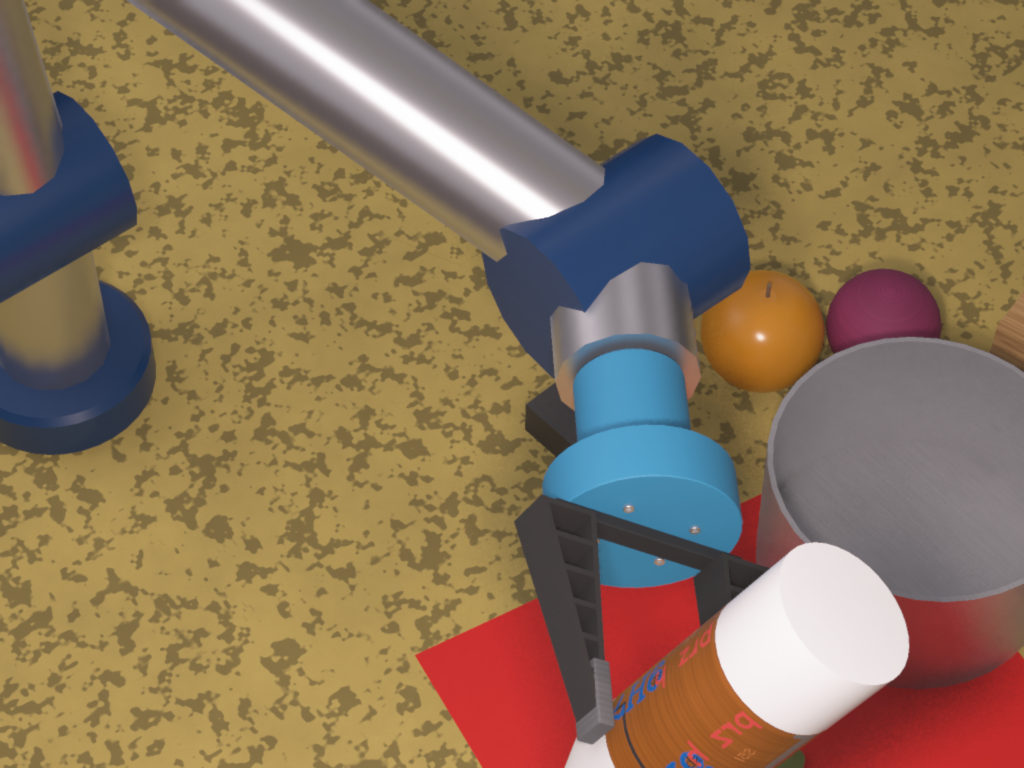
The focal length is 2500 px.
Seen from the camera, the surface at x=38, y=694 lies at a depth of 134 centimetres.
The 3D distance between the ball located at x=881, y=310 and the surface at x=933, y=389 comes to 6 centimetres.
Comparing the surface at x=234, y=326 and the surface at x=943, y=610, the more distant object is the surface at x=234, y=326.
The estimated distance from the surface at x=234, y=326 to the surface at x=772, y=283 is 32 centimetres.
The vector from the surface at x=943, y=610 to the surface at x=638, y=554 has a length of 27 centimetres.
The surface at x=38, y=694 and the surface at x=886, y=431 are 50 centimetres apart.
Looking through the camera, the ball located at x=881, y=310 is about 143 centimetres away.
